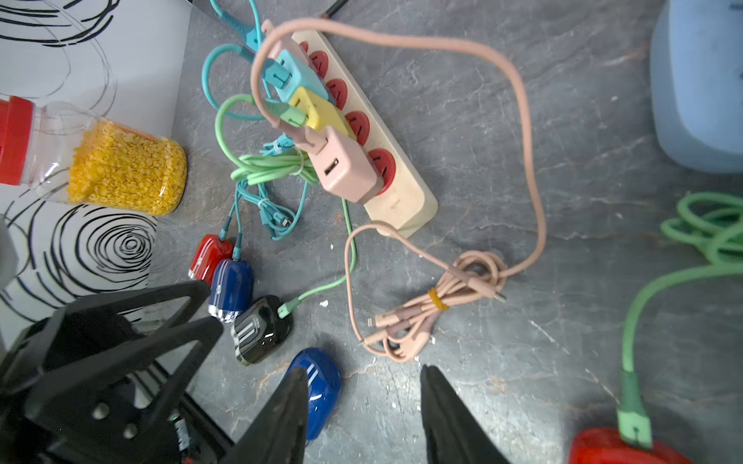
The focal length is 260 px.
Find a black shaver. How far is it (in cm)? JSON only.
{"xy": [261, 329], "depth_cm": 26.8}
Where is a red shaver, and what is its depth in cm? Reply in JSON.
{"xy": [209, 257], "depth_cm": 34.3}
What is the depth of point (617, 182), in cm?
15.1
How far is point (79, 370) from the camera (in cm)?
12.7
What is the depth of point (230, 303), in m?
0.31
